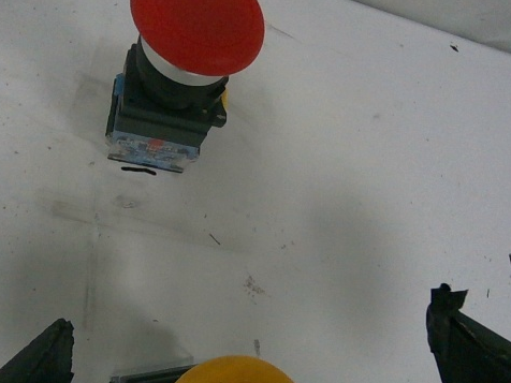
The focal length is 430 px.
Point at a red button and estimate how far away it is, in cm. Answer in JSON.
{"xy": [196, 14], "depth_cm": 11.8}
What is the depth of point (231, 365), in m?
0.092
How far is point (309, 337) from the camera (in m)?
0.183
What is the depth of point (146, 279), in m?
0.168
